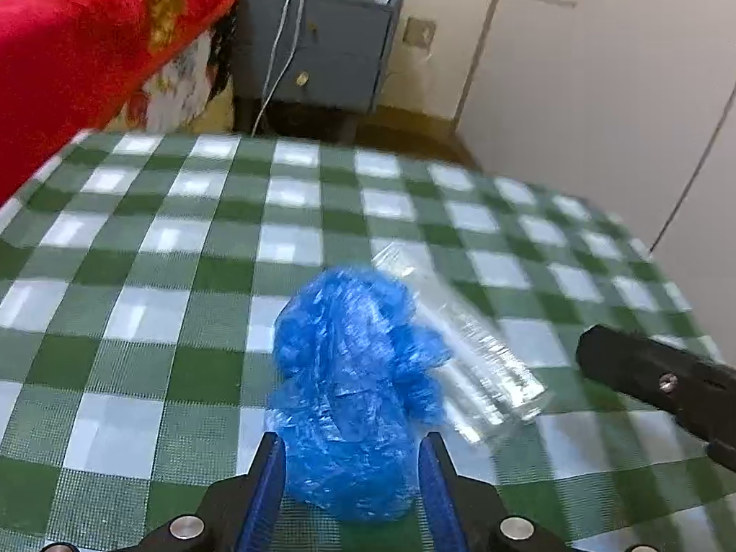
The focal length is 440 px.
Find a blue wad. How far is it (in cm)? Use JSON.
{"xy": [354, 397], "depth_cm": 12.4}
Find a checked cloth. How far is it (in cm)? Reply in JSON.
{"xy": [123, 368], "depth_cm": 15.1}
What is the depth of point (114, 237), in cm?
20.1
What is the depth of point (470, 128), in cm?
114.8
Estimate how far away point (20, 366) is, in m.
0.138
